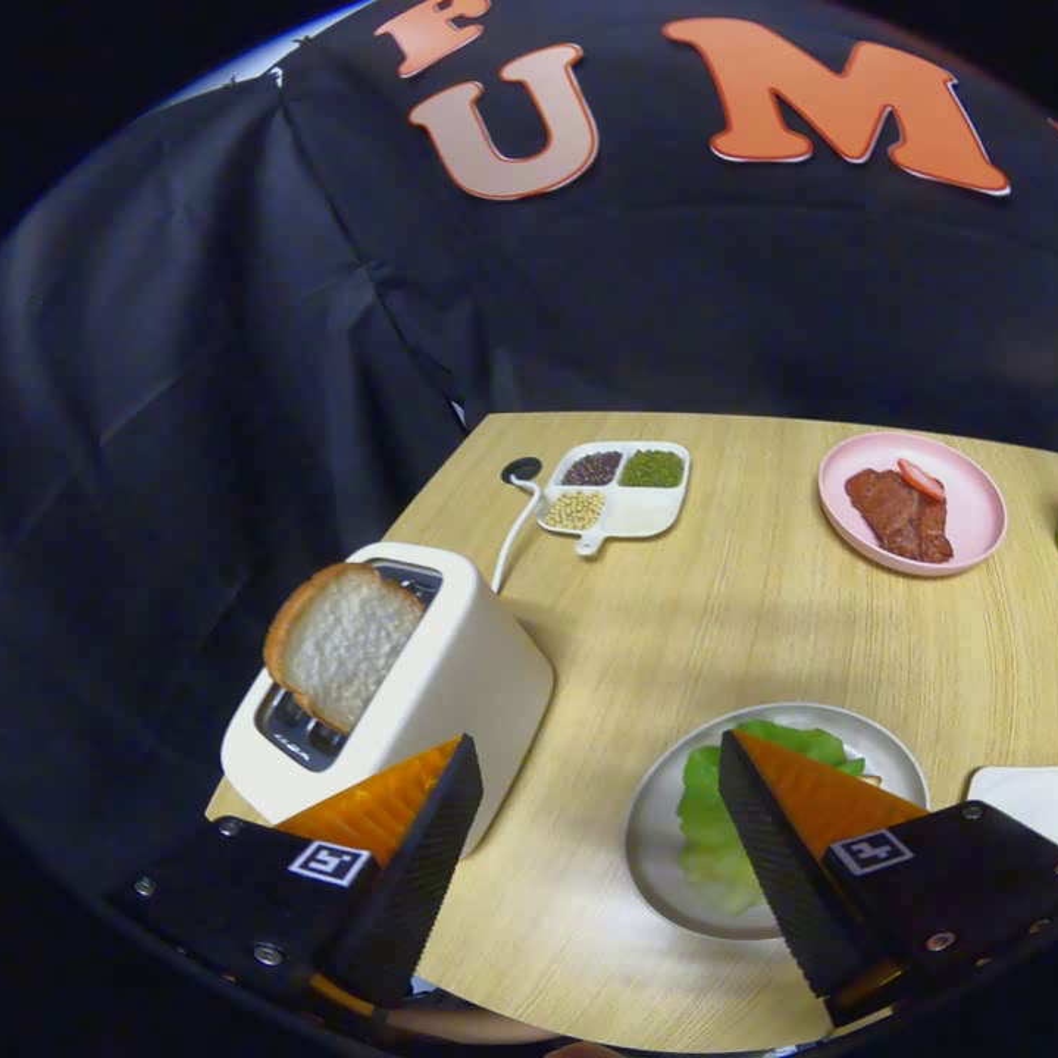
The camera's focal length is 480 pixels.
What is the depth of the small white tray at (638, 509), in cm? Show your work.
Actual span ≈ 16.1 cm
Opposite edges: (544, 498), (682, 498)
Apparent span = 682 - 544 = 138 px
Depth = focal length × actual span / apparent span = 480 × 16.1 / 138 = 56.0 cm
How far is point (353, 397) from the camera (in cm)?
84.1
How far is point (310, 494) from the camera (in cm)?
87.8
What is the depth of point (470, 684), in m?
0.267
